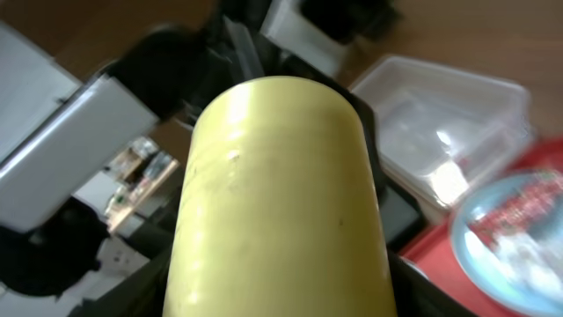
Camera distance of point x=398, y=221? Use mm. 481
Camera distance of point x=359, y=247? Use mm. 70
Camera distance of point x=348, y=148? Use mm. 84
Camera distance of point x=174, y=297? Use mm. 68
